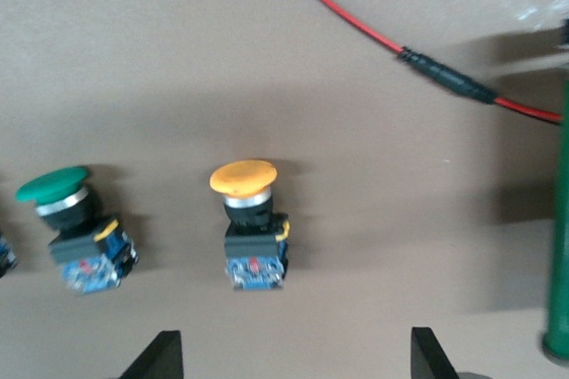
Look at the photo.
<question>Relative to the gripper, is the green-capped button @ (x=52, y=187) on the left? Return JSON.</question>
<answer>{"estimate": true}</answer>
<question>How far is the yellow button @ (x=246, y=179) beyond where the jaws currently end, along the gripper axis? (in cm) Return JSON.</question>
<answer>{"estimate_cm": 6.6}</answer>
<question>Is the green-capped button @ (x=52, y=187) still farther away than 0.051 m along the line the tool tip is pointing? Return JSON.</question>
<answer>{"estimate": true}</answer>
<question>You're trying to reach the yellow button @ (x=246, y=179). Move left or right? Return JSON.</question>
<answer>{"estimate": "left"}</answer>
